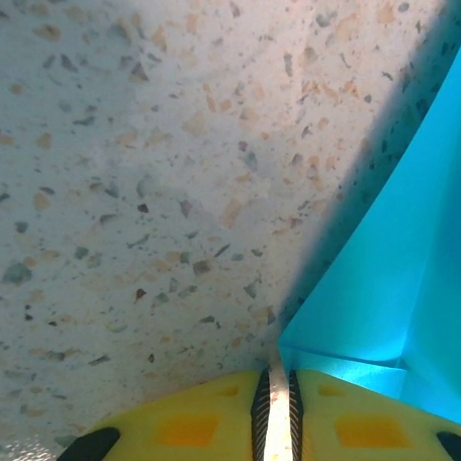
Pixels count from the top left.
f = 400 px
Question: In which lateral direction, left or right, does the cyan-blue paper near column 452, row 307 sit relative to the gripper?
Answer: right

